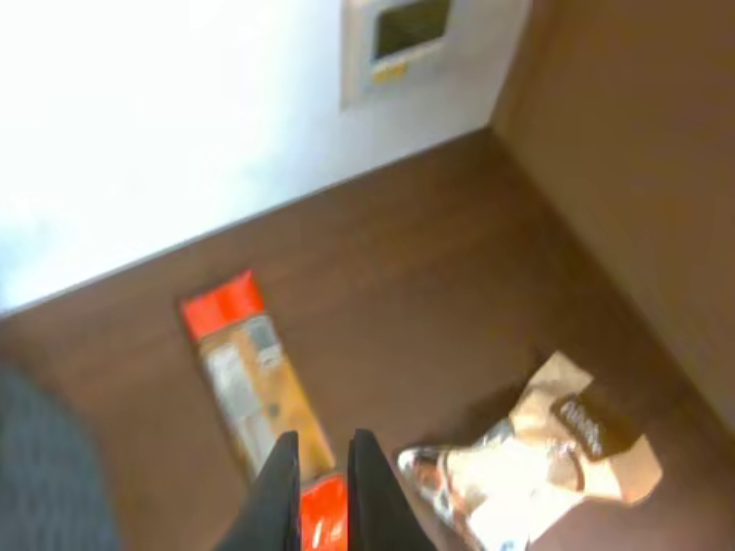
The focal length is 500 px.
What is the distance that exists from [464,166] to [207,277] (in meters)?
0.367

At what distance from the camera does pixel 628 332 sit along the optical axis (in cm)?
58.3

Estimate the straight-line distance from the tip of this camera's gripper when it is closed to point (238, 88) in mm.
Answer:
418

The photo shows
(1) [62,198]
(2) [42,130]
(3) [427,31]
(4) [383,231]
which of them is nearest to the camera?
(2) [42,130]

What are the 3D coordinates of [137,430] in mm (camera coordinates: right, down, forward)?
(-239, 161, 497)

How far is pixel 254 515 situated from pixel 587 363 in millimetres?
566

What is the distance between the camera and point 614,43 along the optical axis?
49.1 cm

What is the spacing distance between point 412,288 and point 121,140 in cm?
34.5

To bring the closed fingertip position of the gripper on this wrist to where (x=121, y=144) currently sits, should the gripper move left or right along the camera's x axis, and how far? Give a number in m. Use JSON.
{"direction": "left", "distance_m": 0.215}

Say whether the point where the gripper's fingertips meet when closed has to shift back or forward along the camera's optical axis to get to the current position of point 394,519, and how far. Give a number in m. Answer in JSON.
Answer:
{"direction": "back", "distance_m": 0.032}

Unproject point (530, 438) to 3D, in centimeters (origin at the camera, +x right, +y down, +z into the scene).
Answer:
(15.6, 15.7, 49.0)

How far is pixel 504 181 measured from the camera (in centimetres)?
67.0

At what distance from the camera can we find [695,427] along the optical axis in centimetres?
54.0

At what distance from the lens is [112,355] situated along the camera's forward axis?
0.529 meters

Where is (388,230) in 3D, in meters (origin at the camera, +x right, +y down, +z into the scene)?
(0.025, -0.057, 0.625)

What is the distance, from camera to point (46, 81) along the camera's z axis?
35.1cm

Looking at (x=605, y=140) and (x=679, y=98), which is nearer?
(x=679, y=98)

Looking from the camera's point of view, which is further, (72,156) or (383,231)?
(383,231)

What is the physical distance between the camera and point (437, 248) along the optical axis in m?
0.618

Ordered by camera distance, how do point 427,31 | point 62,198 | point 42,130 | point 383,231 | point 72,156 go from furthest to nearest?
point 383,231
point 427,31
point 62,198
point 72,156
point 42,130

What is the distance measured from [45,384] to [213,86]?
0.365 meters

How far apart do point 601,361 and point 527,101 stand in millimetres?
322

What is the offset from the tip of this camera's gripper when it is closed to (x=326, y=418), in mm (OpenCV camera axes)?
(-36, 114, 422)

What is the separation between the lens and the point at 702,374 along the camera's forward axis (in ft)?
1.799

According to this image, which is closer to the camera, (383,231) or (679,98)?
(679,98)

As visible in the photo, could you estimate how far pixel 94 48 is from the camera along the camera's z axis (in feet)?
1.140

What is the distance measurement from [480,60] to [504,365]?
0.348 meters
